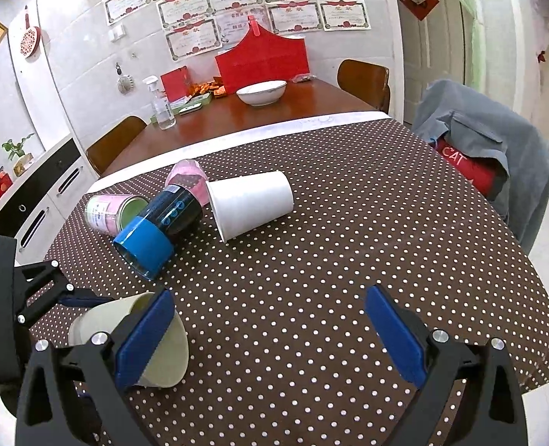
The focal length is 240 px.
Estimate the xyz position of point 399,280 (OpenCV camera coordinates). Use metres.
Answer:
(0.121, 0.055, 0.201)

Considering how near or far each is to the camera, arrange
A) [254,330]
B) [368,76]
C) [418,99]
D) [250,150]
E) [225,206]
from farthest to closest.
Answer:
1. [418,99]
2. [368,76]
3. [250,150]
4. [225,206]
5. [254,330]

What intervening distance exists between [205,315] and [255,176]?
16.0 cm

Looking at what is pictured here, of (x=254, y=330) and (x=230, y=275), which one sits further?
(x=230, y=275)

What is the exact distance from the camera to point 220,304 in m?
0.221

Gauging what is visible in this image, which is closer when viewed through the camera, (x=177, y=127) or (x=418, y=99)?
(x=177, y=127)

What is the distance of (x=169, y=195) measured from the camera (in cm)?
26.8

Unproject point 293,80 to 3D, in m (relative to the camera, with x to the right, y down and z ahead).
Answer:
(0.088, -0.647, 0.934)

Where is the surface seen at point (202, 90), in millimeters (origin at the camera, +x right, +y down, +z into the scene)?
(-361, -663, 1016)

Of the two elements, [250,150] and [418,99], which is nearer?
[250,150]

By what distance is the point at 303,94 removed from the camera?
28.32 inches

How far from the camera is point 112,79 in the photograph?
3.114 feet

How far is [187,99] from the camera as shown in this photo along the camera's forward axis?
3.118 feet

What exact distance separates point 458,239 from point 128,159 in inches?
32.17

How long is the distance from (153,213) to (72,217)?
16.47 inches

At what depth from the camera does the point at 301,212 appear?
0.297 metres

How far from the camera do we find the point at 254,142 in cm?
48.0

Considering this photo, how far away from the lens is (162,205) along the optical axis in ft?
0.840

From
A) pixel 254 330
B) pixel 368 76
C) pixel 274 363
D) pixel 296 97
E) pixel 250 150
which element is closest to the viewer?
pixel 274 363

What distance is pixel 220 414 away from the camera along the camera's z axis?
0.141 m

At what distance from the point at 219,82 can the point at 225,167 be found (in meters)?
0.900

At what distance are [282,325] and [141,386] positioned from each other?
156mm

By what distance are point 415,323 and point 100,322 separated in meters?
0.192
